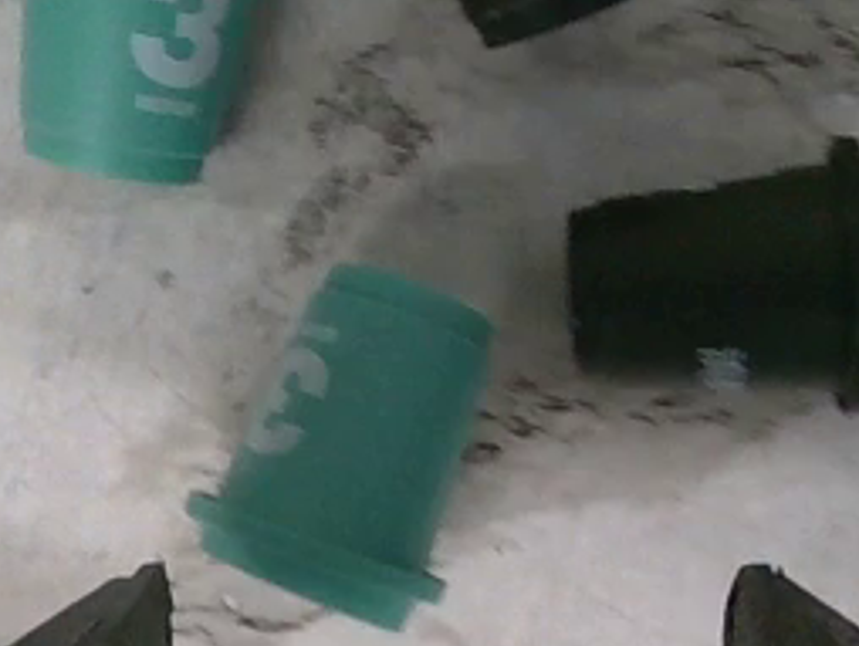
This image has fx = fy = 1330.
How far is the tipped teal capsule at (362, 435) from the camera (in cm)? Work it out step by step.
Actual size: about 4.2 cm
Edge pixels: (294, 594), (425, 289)
Apparent size = sqrt((425 - 294)^2 + (594 - 289)^2) = 332 px
Distance = focal length * actual size / apparent size = 1330 * 4.2 / 332 = 16.8 cm
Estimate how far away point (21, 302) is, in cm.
19.3
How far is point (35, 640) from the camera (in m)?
0.119
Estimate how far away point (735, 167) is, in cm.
19.4
